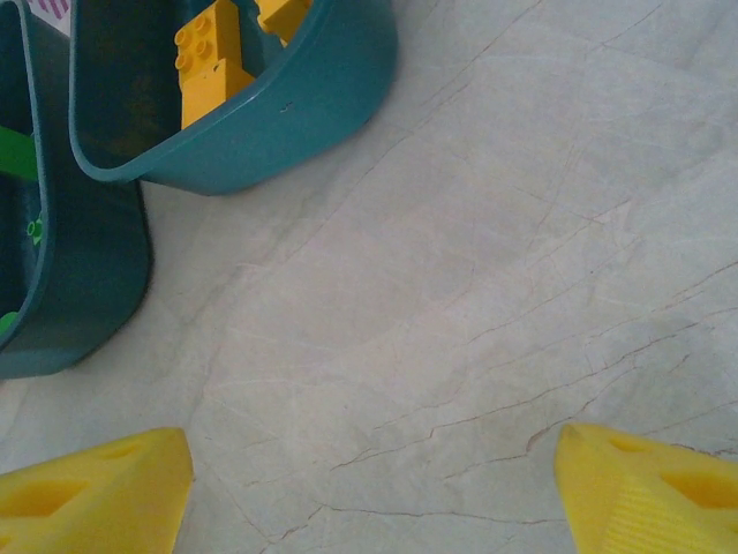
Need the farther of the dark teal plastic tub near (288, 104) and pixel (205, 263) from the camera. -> Pixel (205, 263), by depth.
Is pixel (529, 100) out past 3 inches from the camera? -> yes
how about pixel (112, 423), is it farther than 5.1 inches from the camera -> yes
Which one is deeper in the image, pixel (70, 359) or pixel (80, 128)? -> Pixel (70, 359).
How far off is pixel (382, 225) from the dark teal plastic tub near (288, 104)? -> Close to 2.4 inches.
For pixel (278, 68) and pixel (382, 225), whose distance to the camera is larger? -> Probably pixel (382, 225).
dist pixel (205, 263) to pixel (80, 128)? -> Somewhere around 3.5 inches.
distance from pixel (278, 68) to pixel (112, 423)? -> Somewhere around 9.5 inches.
